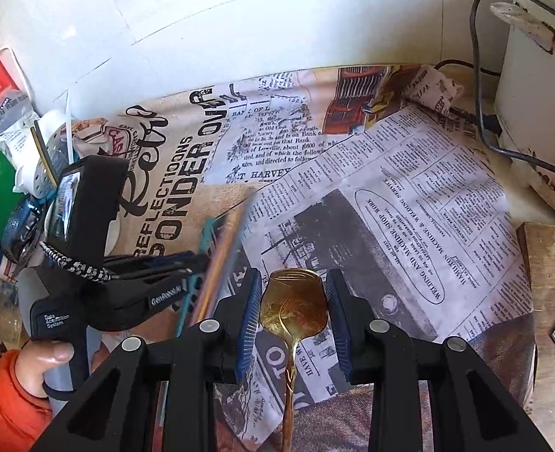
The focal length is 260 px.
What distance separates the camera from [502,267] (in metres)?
0.166

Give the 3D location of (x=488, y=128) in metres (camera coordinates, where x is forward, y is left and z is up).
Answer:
(0.214, -0.248, 0.112)

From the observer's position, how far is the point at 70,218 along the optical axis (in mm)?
105

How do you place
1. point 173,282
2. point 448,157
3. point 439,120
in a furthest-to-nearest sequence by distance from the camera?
point 439,120 > point 448,157 > point 173,282

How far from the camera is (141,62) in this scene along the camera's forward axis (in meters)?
0.322

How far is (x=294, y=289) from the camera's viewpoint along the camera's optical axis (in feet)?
0.386

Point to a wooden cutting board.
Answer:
[547,292]

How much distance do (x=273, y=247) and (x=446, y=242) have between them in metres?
0.163

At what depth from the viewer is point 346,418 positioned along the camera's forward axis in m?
0.156

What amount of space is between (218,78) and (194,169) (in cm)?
15.2

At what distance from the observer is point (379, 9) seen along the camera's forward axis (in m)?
0.215

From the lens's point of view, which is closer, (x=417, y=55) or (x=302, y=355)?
(x=302, y=355)

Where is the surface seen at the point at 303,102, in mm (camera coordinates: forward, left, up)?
(346, -36, 179)

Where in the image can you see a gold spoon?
[294, 306]

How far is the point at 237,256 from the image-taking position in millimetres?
253

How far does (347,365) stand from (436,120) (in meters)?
0.321

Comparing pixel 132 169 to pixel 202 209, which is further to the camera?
pixel 132 169

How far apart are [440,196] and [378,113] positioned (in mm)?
145

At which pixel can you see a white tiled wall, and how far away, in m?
[256, 11], 0.246 m

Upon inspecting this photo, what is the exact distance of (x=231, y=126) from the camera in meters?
0.363
